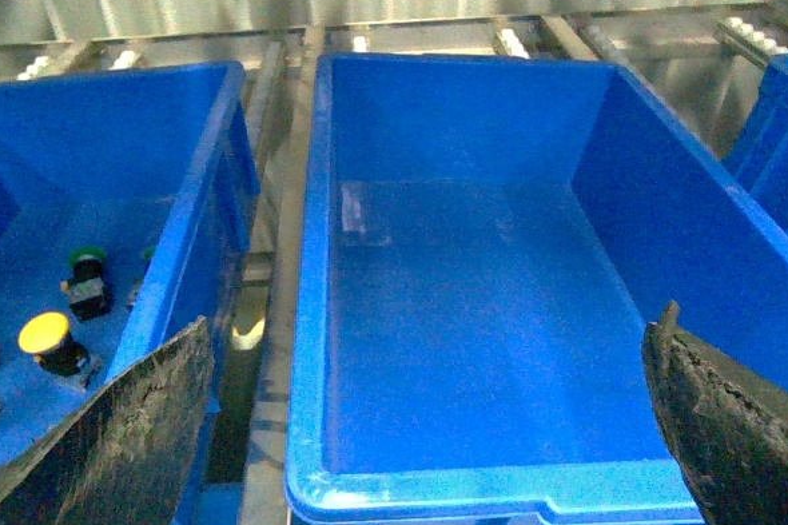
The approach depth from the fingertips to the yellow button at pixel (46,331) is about 25.1 cm.
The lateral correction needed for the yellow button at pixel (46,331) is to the left.
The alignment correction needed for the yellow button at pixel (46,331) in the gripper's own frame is 28.1 cm to the left and 22.4 cm down.
